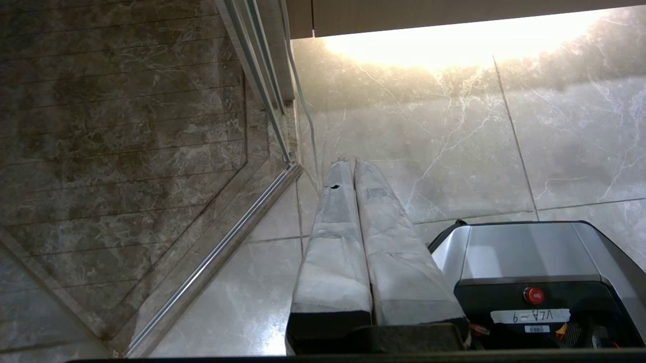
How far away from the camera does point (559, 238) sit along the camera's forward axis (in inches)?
21.31

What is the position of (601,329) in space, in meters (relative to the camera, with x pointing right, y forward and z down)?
(0.476, 0.562, 0.241)

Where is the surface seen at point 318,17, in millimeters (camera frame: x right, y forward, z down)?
(-10, 640, -335)

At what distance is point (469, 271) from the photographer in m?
0.532

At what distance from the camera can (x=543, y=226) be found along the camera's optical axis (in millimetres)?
547

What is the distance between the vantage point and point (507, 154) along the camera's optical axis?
83.9cm

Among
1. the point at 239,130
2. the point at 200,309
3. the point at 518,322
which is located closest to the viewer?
the point at 518,322

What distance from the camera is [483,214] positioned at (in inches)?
31.54

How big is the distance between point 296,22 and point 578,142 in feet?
2.521

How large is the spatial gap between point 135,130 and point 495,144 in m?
0.934

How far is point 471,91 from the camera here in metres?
0.886

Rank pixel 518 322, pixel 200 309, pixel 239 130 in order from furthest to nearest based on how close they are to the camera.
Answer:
pixel 239 130, pixel 200 309, pixel 518 322

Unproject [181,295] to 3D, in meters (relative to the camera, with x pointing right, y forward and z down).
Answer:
(-0.311, 0.722, 0.236)

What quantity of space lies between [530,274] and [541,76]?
2.091ft

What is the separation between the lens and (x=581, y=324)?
539 millimetres

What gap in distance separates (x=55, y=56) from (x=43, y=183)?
379 millimetres

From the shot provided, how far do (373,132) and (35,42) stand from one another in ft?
3.251

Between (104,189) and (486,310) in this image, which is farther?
(104,189)

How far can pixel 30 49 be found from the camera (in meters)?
0.929

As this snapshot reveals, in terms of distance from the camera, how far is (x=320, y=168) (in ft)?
2.615

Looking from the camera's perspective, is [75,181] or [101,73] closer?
[75,181]

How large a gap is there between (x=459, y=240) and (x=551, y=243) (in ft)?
0.500

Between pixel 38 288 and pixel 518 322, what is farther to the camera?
pixel 38 288
